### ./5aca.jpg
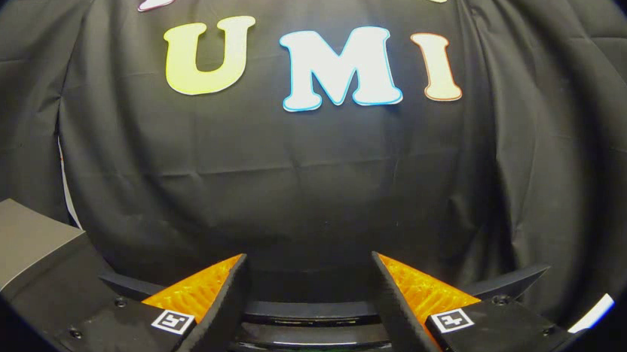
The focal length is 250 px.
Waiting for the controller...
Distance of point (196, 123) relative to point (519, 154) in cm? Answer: 103.2cm.
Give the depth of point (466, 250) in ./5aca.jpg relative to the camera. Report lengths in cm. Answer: 80.8cm.
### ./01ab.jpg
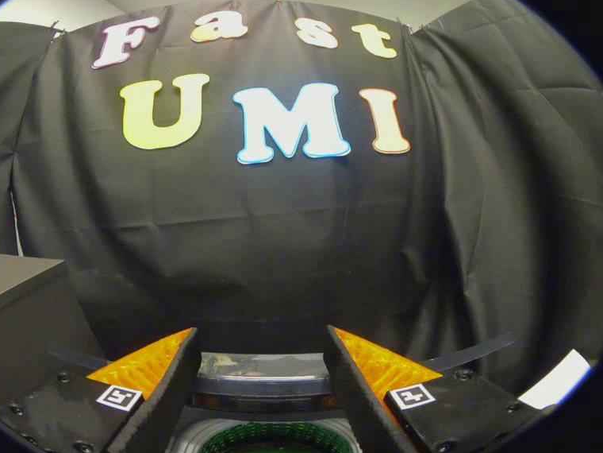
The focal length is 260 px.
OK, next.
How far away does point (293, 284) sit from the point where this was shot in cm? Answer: 83.8cm.
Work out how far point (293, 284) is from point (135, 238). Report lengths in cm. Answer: 55.9cm.
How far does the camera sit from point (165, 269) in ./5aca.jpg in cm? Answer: 76.9cm.
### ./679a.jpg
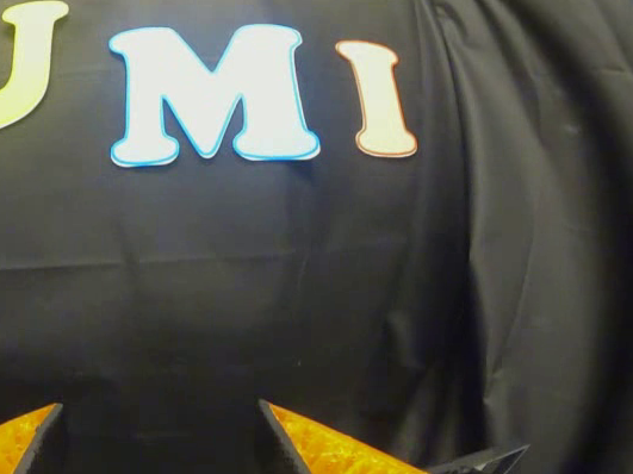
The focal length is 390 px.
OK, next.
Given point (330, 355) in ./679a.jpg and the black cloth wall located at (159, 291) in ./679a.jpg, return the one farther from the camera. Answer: Point (330, 355) in ./679a.jpg.
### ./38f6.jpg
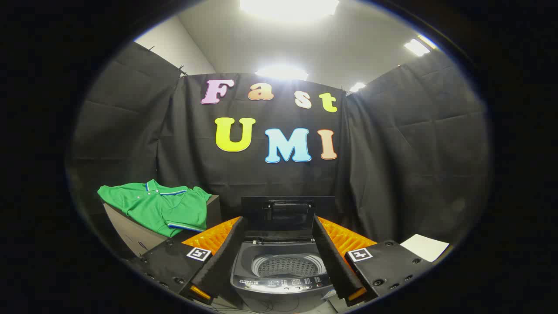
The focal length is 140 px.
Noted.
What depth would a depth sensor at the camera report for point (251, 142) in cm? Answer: 108.8cm.
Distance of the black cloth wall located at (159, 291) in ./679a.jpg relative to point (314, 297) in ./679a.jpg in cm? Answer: 29.2cm.
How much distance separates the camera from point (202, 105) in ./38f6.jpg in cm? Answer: 98.9cm.
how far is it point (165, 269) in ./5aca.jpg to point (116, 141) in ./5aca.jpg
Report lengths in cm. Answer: 57.6cm.
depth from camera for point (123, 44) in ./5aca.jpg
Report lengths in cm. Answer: 57.8cm.
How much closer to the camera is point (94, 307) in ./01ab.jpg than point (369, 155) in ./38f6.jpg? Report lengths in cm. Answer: 31.2cm.
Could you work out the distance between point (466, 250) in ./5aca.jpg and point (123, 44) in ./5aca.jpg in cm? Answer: 162.0cm.
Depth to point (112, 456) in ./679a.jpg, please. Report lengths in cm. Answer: 60.1cm.
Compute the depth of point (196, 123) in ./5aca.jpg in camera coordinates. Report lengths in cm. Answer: 70.4cm.
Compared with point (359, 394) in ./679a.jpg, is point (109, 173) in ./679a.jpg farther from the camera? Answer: No.
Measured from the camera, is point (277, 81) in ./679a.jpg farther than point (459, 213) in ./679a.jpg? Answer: No.
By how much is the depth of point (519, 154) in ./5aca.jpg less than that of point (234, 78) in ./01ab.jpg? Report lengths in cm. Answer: 18.4cm.
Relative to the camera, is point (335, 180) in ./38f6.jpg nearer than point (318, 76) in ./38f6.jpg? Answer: Yes.
